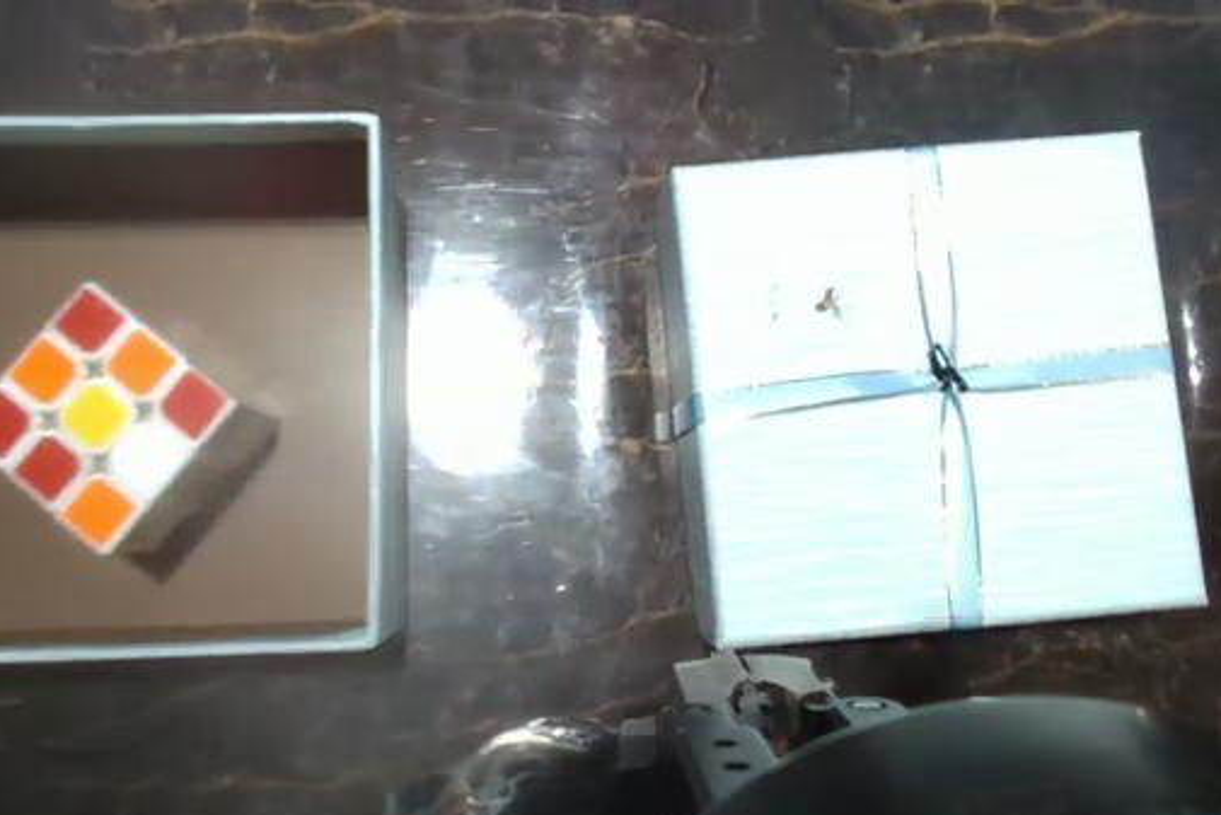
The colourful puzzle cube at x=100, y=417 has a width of 6.9 cm.
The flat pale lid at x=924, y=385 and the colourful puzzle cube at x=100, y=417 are 24.2 cm apart.
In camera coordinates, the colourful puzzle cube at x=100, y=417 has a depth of 30.3 cm.
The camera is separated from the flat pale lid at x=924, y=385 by 33.8 cm.
